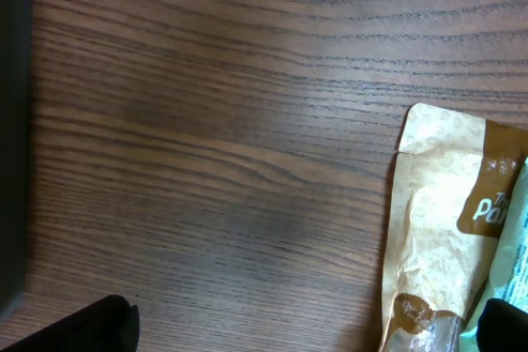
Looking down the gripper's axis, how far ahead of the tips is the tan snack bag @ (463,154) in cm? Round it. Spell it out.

eleven centimetres

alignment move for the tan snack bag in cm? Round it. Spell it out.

nine centimetres right and one centimetre up

